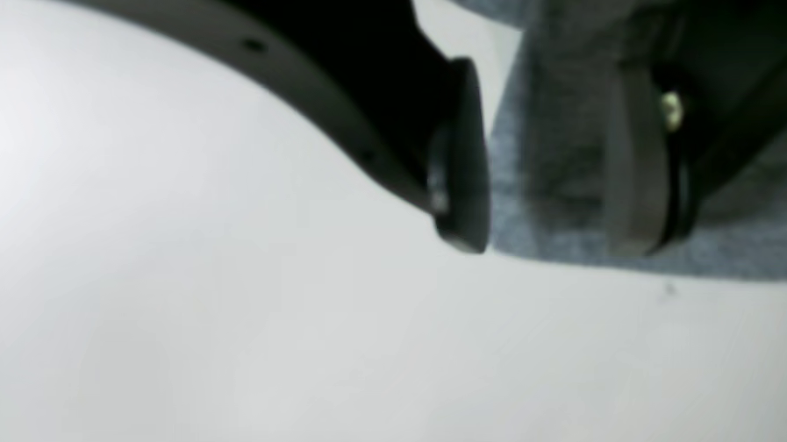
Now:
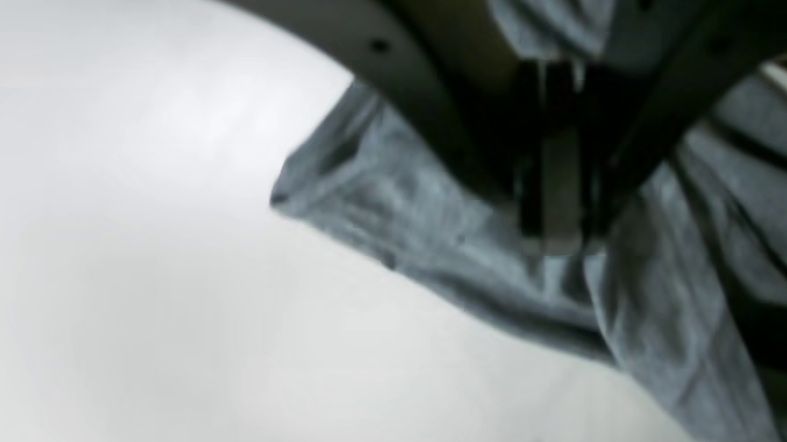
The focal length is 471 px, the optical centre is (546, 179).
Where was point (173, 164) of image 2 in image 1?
out of view
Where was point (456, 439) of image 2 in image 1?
[522, 314]
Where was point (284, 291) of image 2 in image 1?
[111, 68]
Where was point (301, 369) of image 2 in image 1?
[172, 248]
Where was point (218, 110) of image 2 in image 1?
out of view
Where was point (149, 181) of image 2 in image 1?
out of view
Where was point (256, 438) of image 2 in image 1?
[91, 430]
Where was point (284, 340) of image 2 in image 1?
[123, 187]
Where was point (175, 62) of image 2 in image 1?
out of view
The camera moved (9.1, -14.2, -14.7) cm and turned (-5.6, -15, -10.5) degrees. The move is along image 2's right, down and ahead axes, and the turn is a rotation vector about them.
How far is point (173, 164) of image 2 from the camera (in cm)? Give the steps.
Same point in image 1: out of view, so can't triangulate
Depth by eye ~ 29.9 cm
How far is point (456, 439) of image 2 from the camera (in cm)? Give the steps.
Same point in image 1: (522, 314)
Lens distortion: small
Without the rotation = (522, 314) rotated by (5.6, 15, 10.5) degrees = (625, 272)
Disparity in x = 625 - 456 = 169 px
Pixels from centre = 625 - 546 = 79 px
Depth = (focal length * move right - pixels from centre * move ahead) / disparity = (471 * 9.1 - 79 * (-14.7)) / 169 = (4286.1 - (-1161.3)) / 169 = 5447.4 / 169 = 32.2 cm
